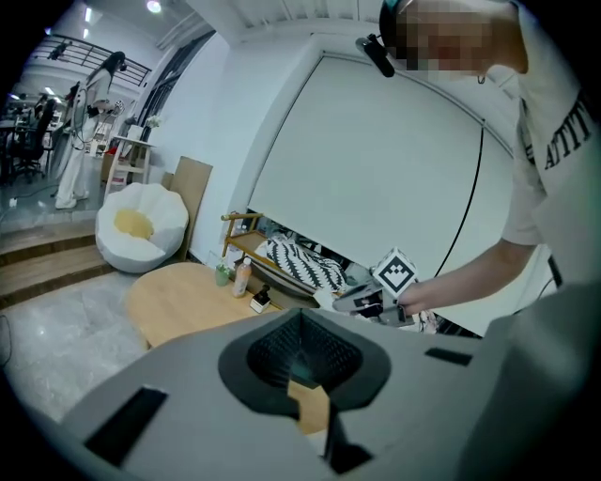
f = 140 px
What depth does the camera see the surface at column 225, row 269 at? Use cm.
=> I'd estimate 64 cm.
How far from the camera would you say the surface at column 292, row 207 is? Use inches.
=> It's roughly 46 in from the lens.
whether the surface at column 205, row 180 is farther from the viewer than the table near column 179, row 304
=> Yep.
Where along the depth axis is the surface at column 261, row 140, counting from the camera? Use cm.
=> It's roughly 100 cm from the lens.
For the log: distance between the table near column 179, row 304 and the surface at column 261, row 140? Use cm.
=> It's about 123 cm.
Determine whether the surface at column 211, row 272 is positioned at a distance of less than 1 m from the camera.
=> Yep.
